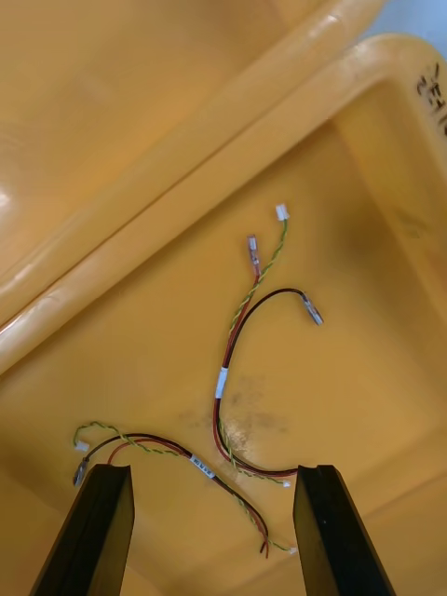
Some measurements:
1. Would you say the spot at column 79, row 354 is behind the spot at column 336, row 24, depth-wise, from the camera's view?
Yes
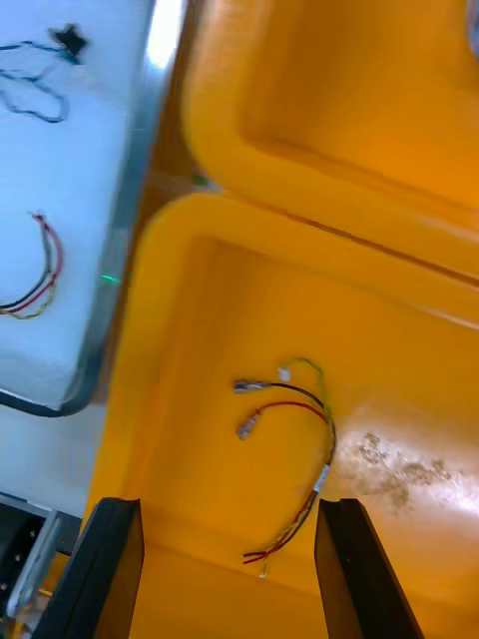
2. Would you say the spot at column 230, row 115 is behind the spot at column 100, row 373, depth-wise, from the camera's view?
No
